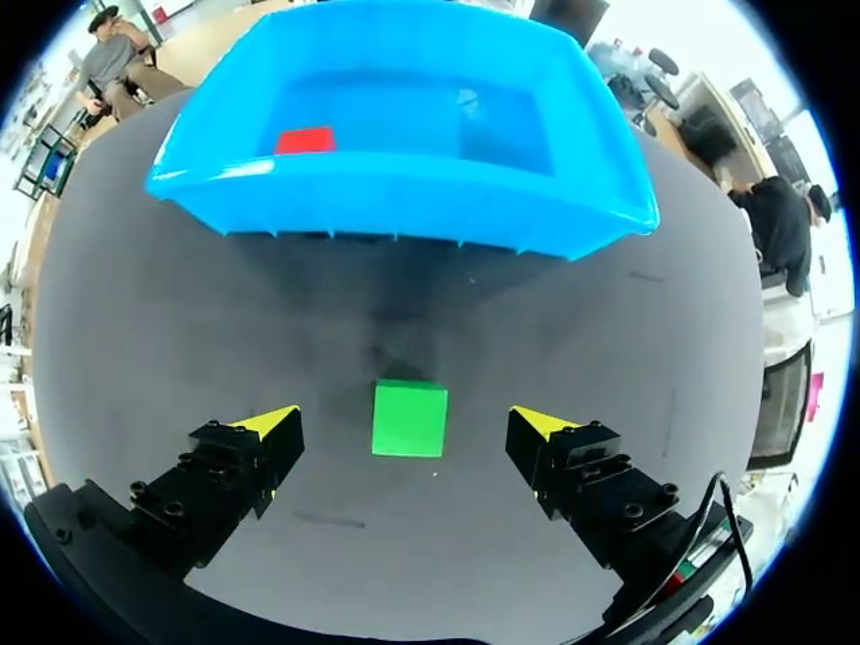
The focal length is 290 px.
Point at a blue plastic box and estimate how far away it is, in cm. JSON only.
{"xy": [481, 133], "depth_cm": 16.0}
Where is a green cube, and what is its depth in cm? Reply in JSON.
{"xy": [410, 409], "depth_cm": 11.1}
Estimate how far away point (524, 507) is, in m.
0.13
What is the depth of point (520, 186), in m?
0.08
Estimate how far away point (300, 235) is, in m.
0.15
